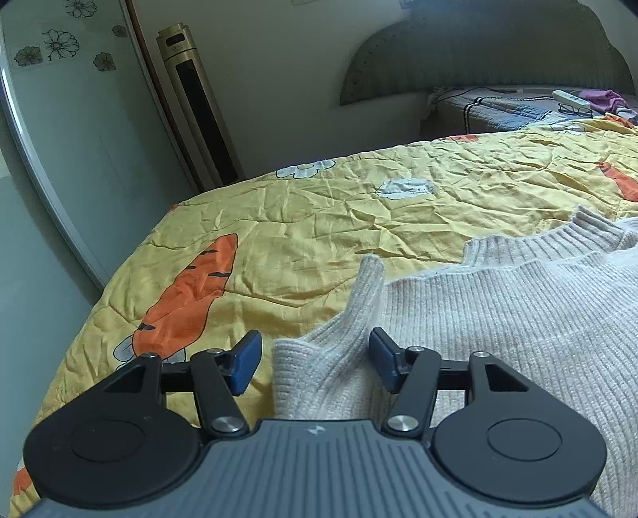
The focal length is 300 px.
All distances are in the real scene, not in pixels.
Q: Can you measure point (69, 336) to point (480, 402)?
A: Estimated: 812 millimeters.
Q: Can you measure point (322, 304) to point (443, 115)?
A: Estimated: 1065 millimeters.
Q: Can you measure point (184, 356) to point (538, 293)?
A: Estimated: 264 millimeters.
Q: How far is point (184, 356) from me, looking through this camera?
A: It's about 218 millimeters away.
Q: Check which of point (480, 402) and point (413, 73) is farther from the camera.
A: Point (413, 73) is deeper.
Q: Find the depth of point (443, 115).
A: Approximately 966 millimeters.
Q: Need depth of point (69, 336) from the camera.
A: Its depth is about 531 millimeters.
